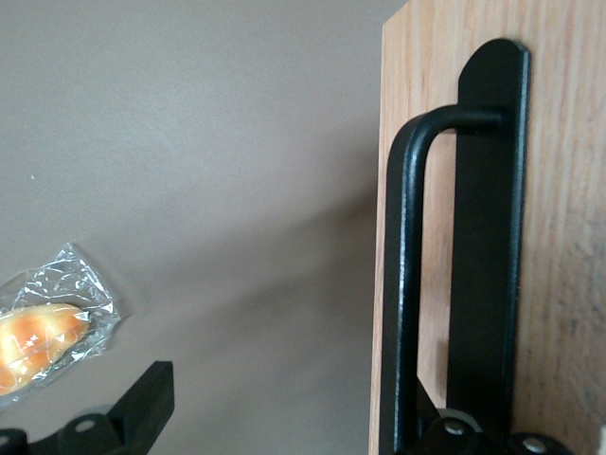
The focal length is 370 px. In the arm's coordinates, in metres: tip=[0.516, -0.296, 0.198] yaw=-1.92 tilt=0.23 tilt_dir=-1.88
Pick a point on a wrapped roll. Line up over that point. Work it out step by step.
Wrapped roll: pixel (38, 336)
Where the gripper would land: (245, 260)
Error right in the picture ≈ -0.161 m
Error up in the picture ≈ -0.042 m
Picture right, in the arm's axes = (cos(yaw), sin(yaw)) = (cos(-1.92), sin(-1.92)) = (-0.342, -0.940)
Picture up, in the arm's axes = (-sin(yaw), cos(yaw)) = (0.940, -0.342)
Move = error right × picture right + error up × picture up = -0.161 × (-0.342, -0.940) + (-0.042) × (0.940, -0.342) = (0.016, 0.166) m
Target = tip + move = (0.516, -0.296) + (0.016, 0.166) = (0.532, -0.130) m
Distance to move = √(0.016² + 0.166²) = 0.167 m
Lined up before moving (within 0.02 m)? 0.167 ≥ 0.02, so no
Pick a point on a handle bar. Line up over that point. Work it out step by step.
Handle bar: pixel (407, 285)
Where the gripper would land: (245, 260)
Error right in the picture ≈ 0.024 m
Error up in the picture ≈ 0.048 m, ignoring height (the point only appears below the landing spot because of the viewpoint)
Picture right, in the arm's axes = (cos(yaw), sin(yaw)) = (cos(-1.92), sin(-1.92)) = (-0.342, -0.940)
Picture up, in the arm's axes = (-sin(yaw), cos(yaw)) = (0.940, -0.342)
Move = error right × picture right + error up × picture up = 0.024 × (-0.342, -0.940) + 0.048 × (0.940, -0.342) = (0.037, -0.039) m
Target = tip + move = (0.516, -0.296) + (0.037, -0.039) = (0.553, -0.335) m
Distance to move = √(0.037² + (-0.039)²) = 0.054 m
Lined up before moving (within 0.02 m)? 0.054 ≥ 0.02, so no
